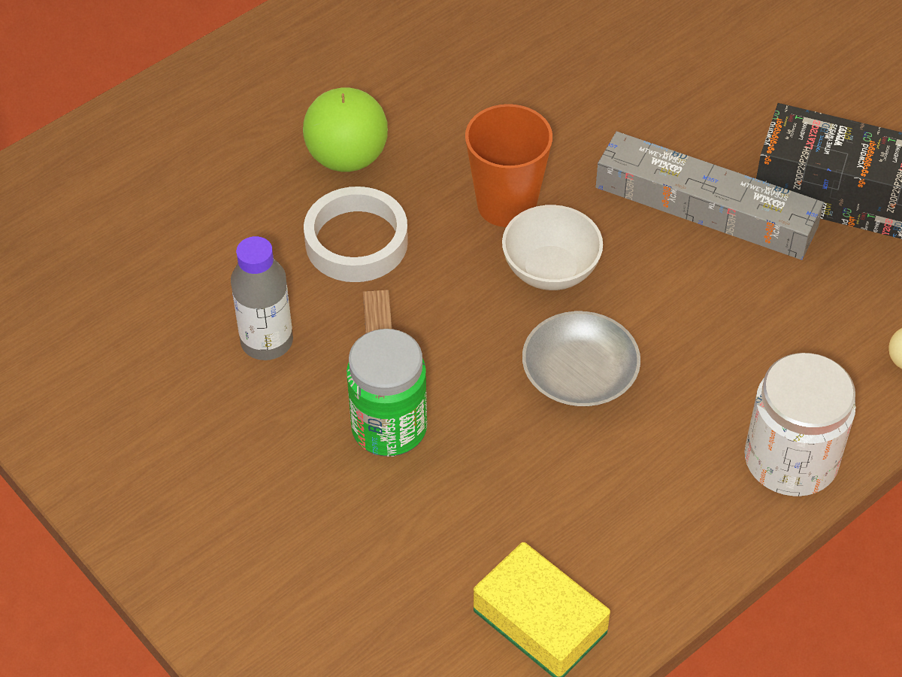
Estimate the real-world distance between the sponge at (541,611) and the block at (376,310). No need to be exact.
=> about 0.3 m
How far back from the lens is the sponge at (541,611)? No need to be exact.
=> about 1.4 m
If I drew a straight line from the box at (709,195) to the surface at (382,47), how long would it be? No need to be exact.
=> about 0.4 m
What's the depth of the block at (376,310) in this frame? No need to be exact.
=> about 1.6 m
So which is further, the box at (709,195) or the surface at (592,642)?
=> the box at (709,195)
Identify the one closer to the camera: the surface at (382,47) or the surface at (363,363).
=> the surface at (363,363)
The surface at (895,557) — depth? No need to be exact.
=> about 2.6 m
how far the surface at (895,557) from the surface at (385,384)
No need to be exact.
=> about 1.3 m
